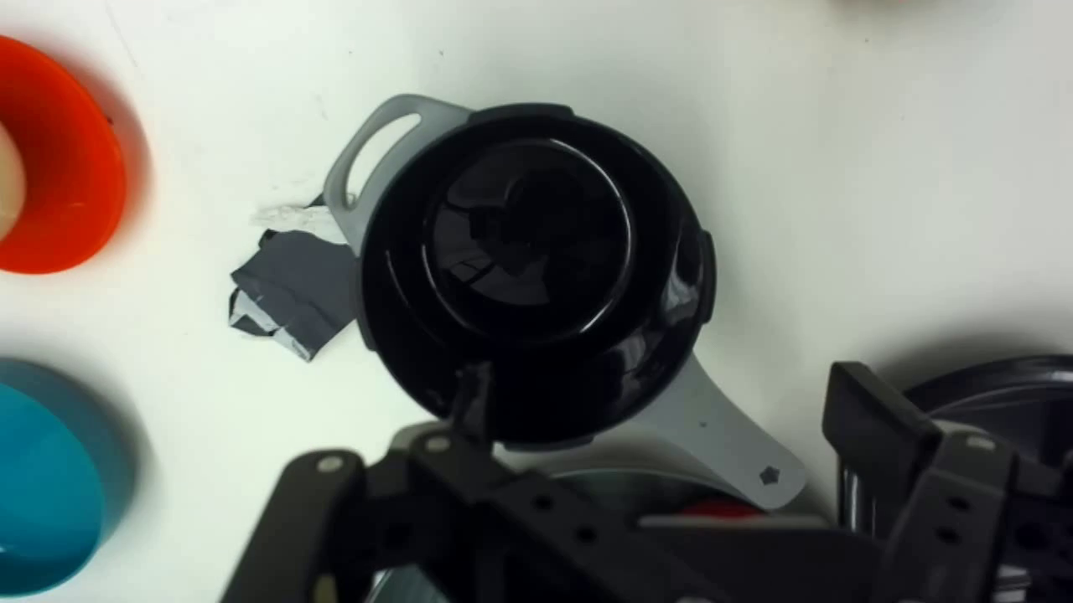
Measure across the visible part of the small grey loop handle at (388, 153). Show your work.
Physical span ≈ 6.6 cm
Opposite edges: (336, 221), (432, 98)
Span in the image = √((432 - 336)² + (221 - 98)²) = 156 px
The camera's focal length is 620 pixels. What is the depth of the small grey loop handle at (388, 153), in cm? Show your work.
Distance from the camera = focal length · physical span / span in the image = 620 · 6.6 / 156 = 26.2 cm
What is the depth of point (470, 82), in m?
0.26
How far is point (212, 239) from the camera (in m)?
0.27
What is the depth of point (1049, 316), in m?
0.29
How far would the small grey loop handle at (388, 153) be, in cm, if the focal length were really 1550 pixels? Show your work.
Distance from the camera = focal length · physical span / span in the image = 1550 · 6.6 / 156 = 65.6 cm
